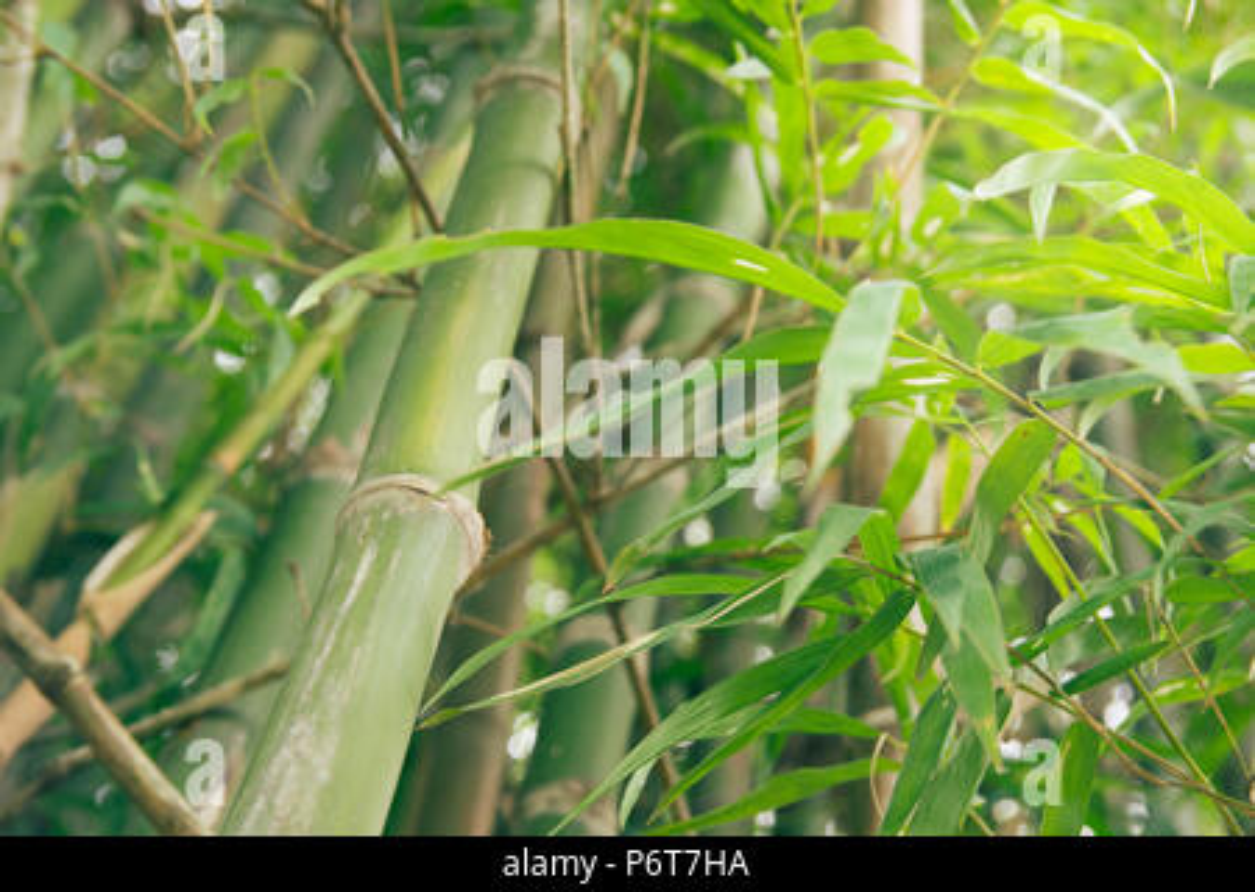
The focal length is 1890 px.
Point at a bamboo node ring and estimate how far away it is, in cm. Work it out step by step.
Position in the image: (428, 497)
Endpoints: (361, 483), (486, 533)
Size in the image = √((486 - 361)² + (533 - 483)²) = 135 px
Actual size ≈ 7.0 cm
Distance = focal length · actual size / size in the image = 1890 · 7.0 / 135 = 98.0 cm
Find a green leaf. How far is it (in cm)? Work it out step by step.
Position in the image: (609, 243)
Endpoints: (319, 277), (838, 299)
Size in the image = √((838 - 319)² + (299 - 277)²) = 519 px
Actual size ≈ 24.0 cm
Distance = focal length · actual size / size in the image = 1890 · 24.0 / 519 = 87.4 cm
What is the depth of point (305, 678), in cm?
91.8
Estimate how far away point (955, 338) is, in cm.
95.1
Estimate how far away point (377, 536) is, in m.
0.96
